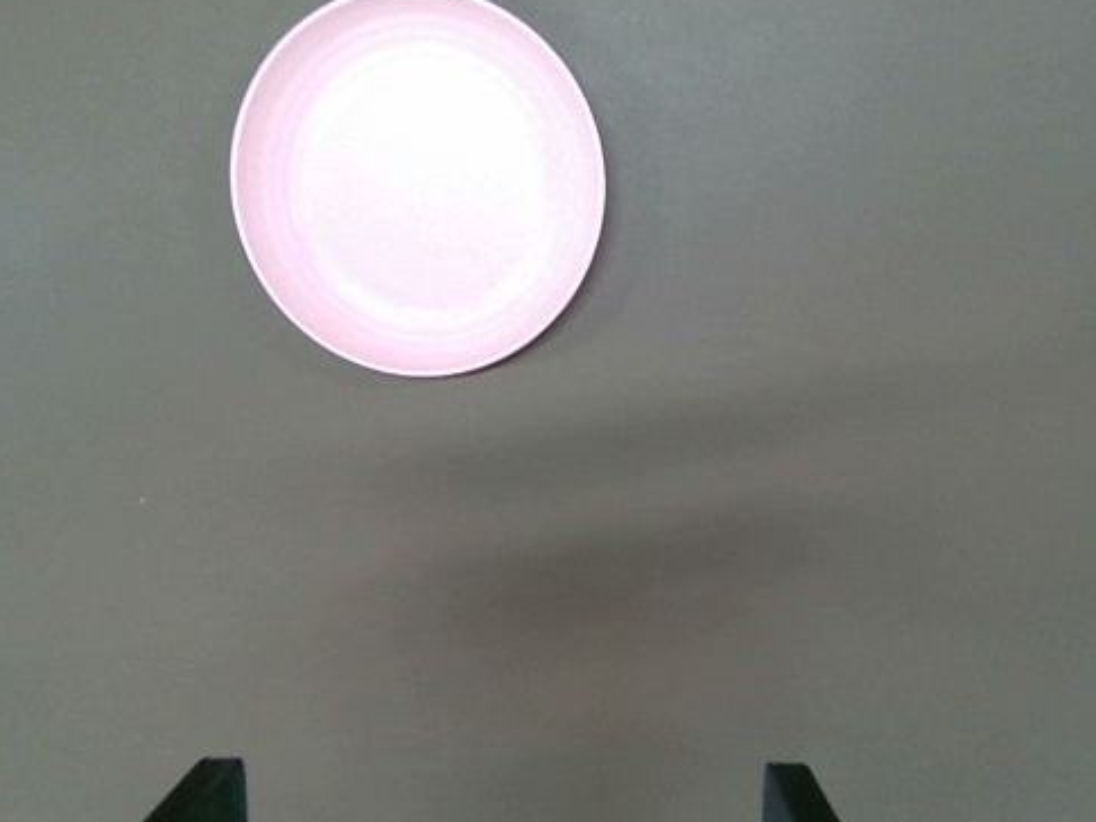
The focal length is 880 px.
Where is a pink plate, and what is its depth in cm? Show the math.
Pixel: (416, 179)
Opposite edges: (231, 180), (606, 180)
Apparent size = 606 − 231 = 375 px
True size ≈ 19.4 cm
Distance = focal length × true size ÷ apparent size = 880 × 19.4 ÷ 375 = 45.5 cm
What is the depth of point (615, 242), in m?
0.479
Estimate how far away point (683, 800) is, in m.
0.559
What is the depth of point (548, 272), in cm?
46.9
